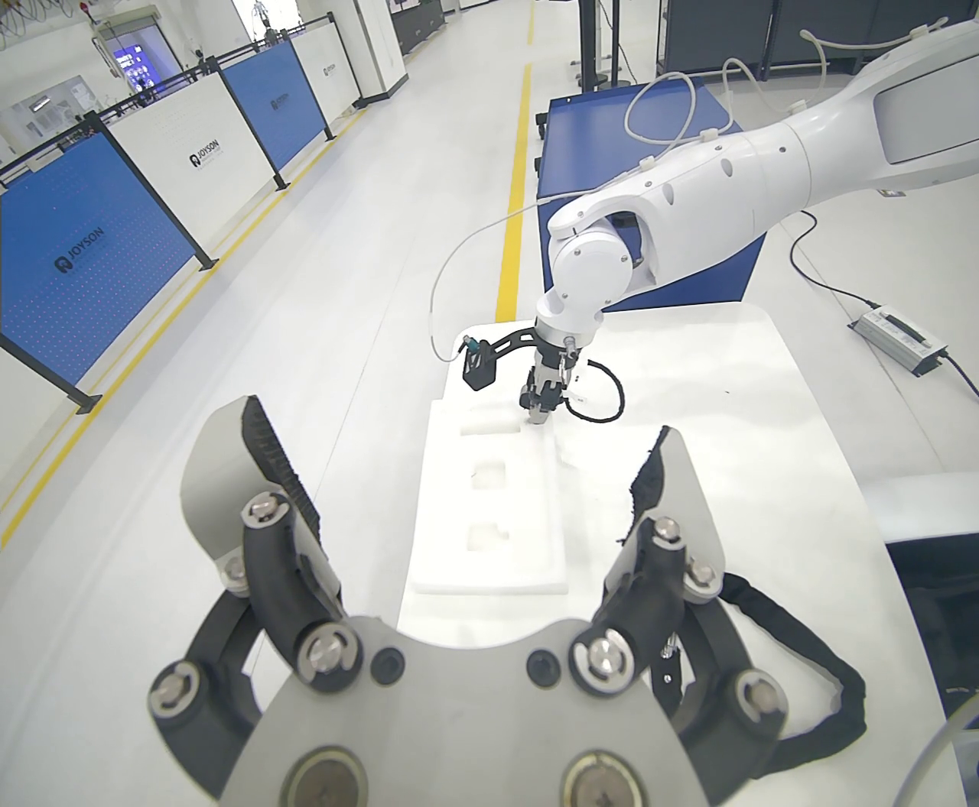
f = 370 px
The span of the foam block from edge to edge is 0.198 meters.
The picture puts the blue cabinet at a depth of 0.739 meters.
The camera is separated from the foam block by 0.502 meters.
